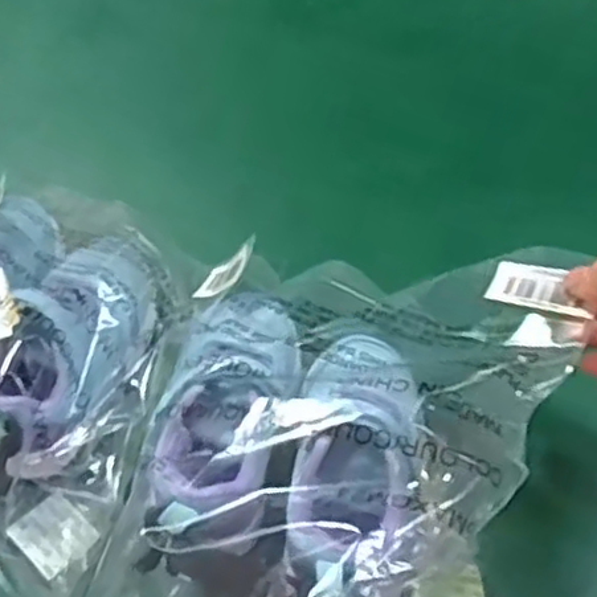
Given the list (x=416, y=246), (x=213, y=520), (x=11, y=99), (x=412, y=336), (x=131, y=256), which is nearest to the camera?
(x=213, y=520)

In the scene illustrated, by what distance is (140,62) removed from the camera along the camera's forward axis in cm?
68.6

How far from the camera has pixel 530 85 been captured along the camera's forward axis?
657 millimetres

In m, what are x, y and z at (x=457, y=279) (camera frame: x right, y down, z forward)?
(0.085, -0.009, 0.473)

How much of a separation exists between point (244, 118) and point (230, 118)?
0.40 inches

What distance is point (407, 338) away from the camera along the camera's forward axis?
0.433 metres

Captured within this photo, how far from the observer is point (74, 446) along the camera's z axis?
42.8 centimetres

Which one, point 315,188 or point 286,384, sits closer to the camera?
point 286,384

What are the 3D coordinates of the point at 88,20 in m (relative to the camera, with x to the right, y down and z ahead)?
(-0.175, -0.228, 0.710)

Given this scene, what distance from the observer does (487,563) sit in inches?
17.97

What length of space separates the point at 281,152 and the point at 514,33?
0.209 m

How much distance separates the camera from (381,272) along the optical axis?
0.590 metres

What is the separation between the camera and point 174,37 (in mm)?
697

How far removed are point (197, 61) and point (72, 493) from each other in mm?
378

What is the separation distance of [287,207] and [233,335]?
0.646ft

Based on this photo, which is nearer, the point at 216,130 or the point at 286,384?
the point at 286,384

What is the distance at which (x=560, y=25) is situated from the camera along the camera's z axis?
2.283 ft

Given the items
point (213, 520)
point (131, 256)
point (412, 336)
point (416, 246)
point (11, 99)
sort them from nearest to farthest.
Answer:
point (213, 520)
point (412, 336)
point (131, 256)
point (416, 246)
point (11, 99)

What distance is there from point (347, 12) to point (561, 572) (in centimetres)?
47.2

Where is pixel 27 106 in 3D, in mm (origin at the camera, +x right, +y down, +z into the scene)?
(-212, -148, 659)

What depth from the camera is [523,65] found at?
0.670 m

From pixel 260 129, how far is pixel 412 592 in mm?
397

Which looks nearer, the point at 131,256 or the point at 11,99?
the point at 131,256
